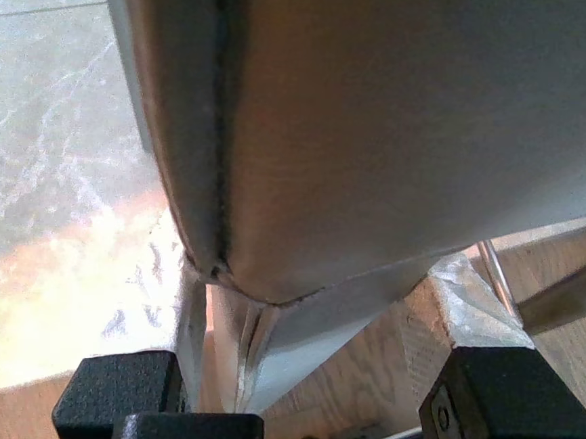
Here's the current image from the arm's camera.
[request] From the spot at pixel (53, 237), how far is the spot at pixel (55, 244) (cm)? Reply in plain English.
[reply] Looks like 1.1 cm.
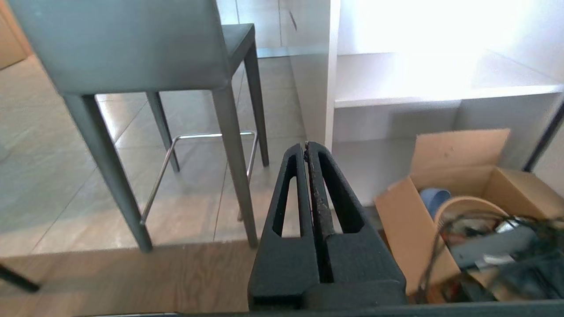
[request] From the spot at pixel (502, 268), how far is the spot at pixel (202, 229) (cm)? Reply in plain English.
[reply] Looks like 80.8 cm.
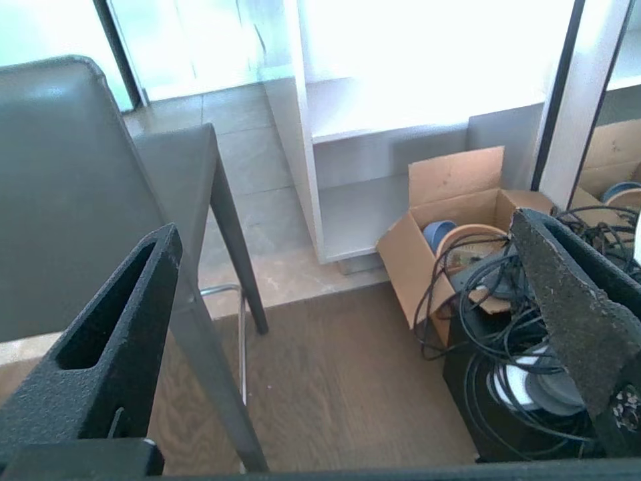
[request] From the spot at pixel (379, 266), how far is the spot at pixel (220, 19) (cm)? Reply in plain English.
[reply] Looks like 181.7 cm.
